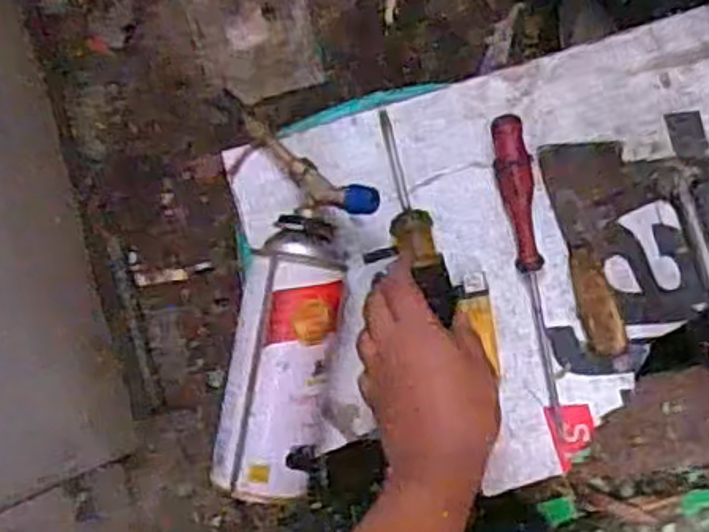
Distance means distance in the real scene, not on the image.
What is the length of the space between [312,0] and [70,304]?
470 millimetres

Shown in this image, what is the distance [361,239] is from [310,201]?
54mm

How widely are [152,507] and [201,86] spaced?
49.9 centimetres

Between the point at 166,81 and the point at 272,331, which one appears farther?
the point at 166,81

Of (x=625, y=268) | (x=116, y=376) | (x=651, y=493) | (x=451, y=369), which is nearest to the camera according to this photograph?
(x=451, y=369)

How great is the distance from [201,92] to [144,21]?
105 millimetres

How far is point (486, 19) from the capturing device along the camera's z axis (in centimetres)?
112.2

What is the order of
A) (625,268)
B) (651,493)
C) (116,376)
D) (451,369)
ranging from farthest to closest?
1. (651,493)
2. (116,376)
3. (625,268)
4. (451,369)

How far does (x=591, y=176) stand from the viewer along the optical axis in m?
0.644

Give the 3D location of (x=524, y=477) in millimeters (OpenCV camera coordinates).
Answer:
(120, 149, 652)

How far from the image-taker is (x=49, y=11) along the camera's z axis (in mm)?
1082

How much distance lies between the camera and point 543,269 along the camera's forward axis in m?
0.647

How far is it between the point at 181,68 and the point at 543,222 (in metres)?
0.622

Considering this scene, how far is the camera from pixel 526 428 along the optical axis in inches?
25.60

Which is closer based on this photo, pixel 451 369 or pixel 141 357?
pixel 451 369

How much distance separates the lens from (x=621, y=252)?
2.107 feet

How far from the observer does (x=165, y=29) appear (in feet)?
3.650

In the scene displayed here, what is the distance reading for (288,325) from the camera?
1.965 feet

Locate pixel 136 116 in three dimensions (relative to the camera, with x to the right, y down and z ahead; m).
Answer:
(-0.259, -0.178, 1.112)

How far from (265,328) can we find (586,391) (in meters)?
0.230

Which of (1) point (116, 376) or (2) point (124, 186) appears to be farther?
(2) point (124, 186)

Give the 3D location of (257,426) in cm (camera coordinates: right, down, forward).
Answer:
(-6.2, 10.3, 59.5)

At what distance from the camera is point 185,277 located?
45.04 inches
